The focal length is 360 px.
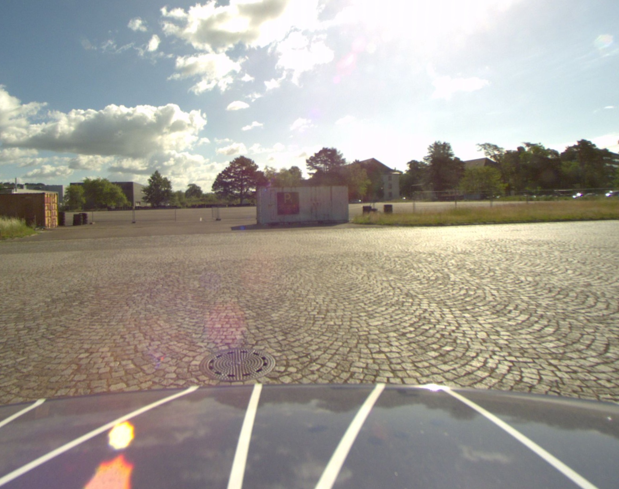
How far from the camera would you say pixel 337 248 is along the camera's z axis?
12.7 m

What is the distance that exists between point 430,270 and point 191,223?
2237 cm

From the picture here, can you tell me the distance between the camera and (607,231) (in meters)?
18.6

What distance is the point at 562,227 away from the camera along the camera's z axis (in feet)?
68.3

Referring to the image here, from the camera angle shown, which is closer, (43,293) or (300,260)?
(43,293)

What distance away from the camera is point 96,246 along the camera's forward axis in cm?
1433

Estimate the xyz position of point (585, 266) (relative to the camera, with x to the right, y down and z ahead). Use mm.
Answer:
(6215, 439, 9461)

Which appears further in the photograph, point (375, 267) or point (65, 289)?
point (375, 267)

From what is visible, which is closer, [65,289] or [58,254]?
[65,289]

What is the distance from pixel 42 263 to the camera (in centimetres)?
984

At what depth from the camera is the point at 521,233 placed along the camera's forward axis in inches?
710

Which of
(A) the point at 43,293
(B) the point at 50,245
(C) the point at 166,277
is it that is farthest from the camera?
(B) the point at 50,245

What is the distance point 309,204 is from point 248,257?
1424 cm

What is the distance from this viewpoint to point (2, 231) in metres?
17.4

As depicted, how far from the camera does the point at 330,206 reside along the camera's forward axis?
985 inches

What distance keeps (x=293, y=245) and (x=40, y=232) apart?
18628 mm

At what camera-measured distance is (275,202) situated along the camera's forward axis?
23951 mm

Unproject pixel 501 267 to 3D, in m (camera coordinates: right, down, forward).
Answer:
(4.40, 0.48, 9.40)

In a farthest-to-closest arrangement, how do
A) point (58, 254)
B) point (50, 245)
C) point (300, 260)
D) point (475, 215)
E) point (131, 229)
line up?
point (475, 215)
point (131, 229)
point (50, 245)
point (58, 254)
point (300, 260)

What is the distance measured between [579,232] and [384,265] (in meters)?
13.3

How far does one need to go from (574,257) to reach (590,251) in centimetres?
175

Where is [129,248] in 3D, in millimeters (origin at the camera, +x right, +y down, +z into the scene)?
(-7069, 162, 13361)

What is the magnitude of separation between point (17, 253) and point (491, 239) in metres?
18.2
